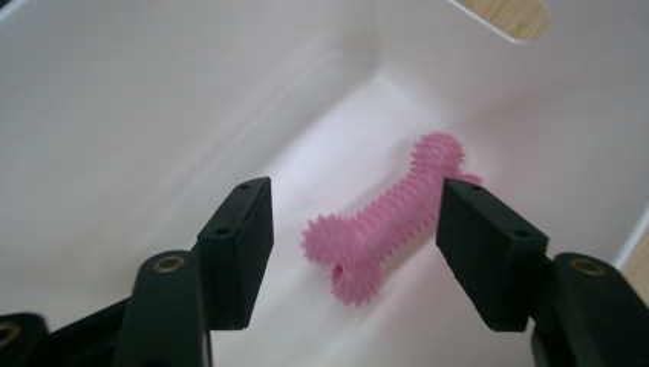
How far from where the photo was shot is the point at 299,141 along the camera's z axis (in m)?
0.243

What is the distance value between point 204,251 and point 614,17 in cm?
17.1

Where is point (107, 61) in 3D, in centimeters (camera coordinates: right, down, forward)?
(-9.2, -5.2, 14.0)

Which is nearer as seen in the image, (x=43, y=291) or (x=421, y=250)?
(x=43, y=291)

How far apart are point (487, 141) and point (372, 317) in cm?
14.1

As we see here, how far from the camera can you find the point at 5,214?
0.141m

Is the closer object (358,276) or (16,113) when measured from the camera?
(16,113)

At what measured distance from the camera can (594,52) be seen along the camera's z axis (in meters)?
0.145

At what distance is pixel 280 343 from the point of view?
216mm

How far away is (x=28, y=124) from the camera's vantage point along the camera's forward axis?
0.423 ft

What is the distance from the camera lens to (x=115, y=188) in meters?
0.187

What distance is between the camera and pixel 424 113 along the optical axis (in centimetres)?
24.3

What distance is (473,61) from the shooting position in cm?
19.4

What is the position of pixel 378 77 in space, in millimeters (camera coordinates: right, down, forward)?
(41, -81, 251)

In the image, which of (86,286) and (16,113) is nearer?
(16,113)

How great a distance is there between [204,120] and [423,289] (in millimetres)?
183

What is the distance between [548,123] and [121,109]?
21.9cm

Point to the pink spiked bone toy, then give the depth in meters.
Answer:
[386, 225], 0.202 meters
